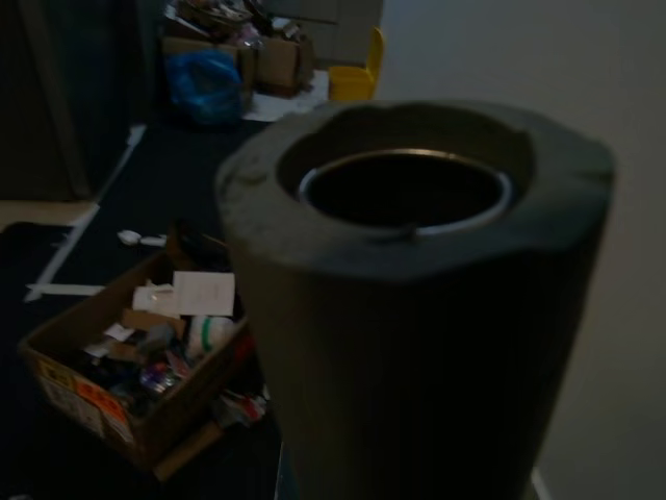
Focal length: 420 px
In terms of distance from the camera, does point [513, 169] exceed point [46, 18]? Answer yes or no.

no

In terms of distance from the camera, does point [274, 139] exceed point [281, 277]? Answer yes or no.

yes

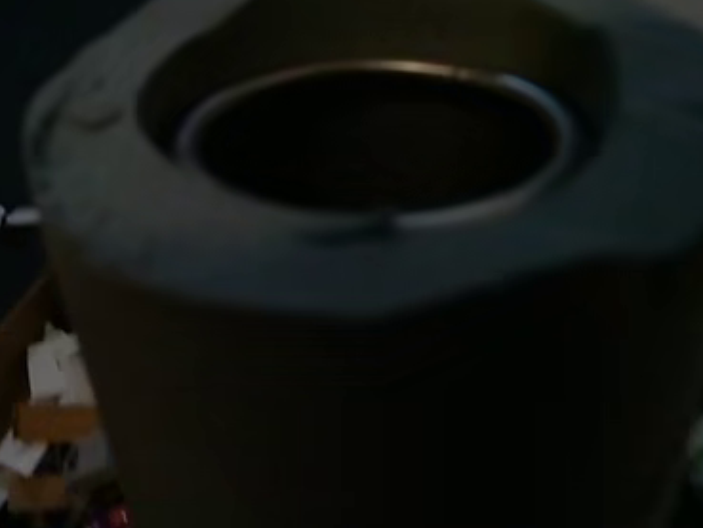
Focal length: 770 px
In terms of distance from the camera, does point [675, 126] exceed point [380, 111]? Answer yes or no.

no

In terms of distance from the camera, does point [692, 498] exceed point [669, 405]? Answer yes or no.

yes

